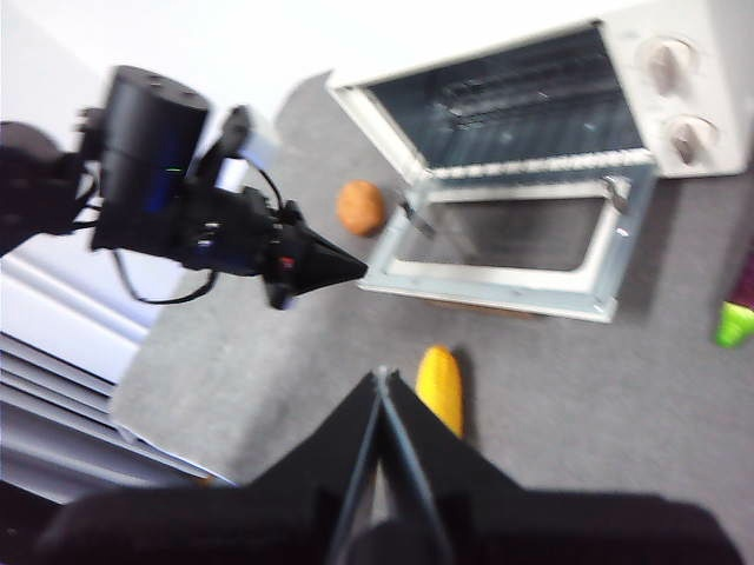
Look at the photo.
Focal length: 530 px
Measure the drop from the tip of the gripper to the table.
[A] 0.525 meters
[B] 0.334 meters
B
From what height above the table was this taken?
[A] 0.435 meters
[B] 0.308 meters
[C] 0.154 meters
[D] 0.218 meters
A
